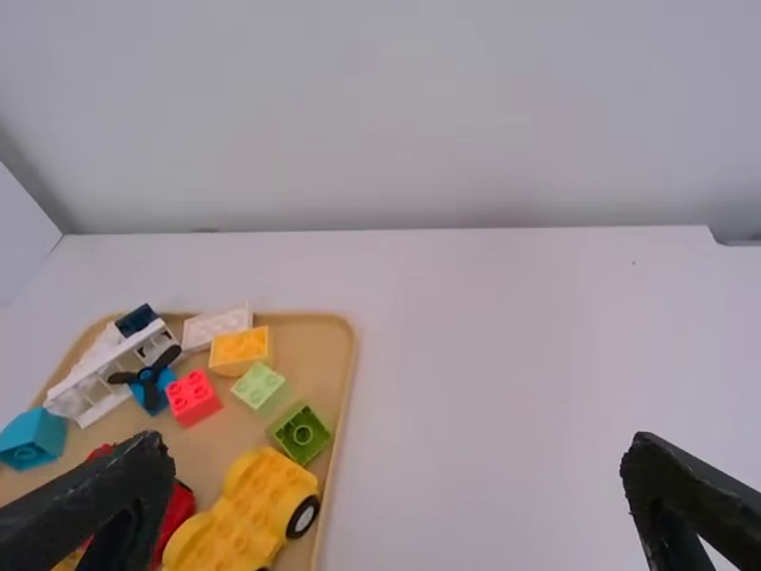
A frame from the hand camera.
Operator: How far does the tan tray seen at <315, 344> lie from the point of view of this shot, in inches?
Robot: 15.9
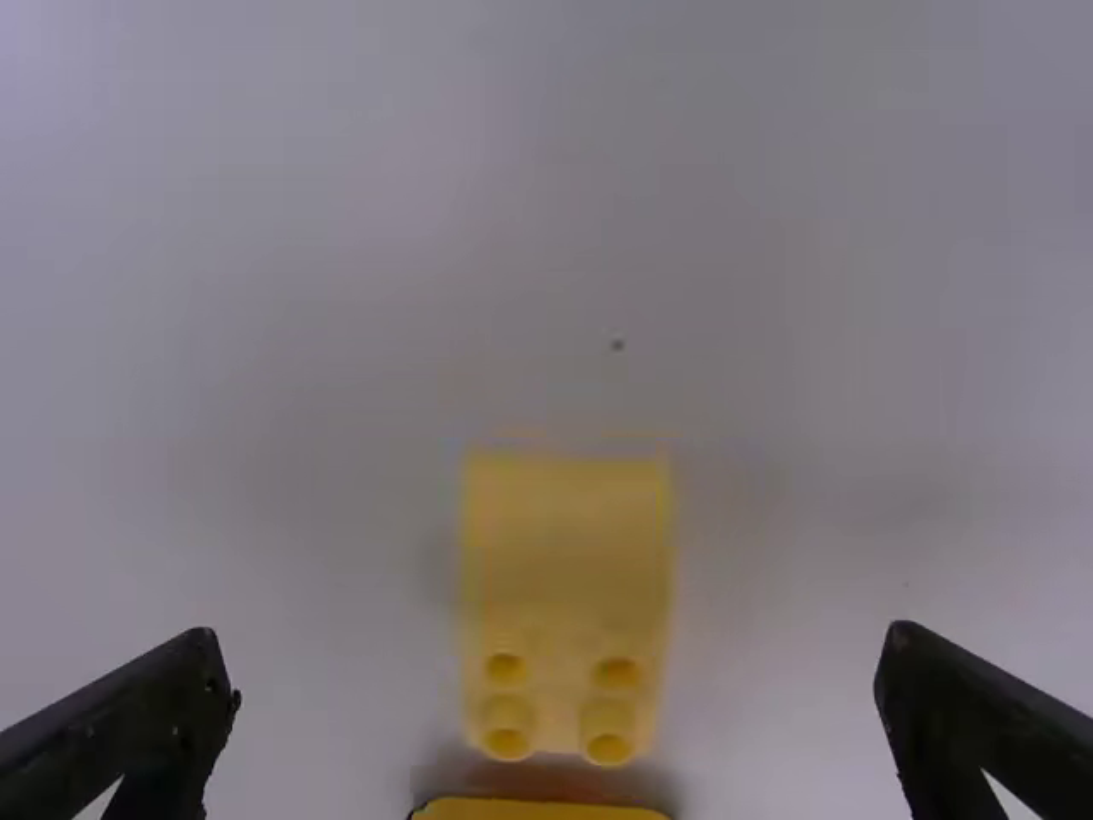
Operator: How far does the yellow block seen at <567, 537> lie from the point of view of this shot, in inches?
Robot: 3.8
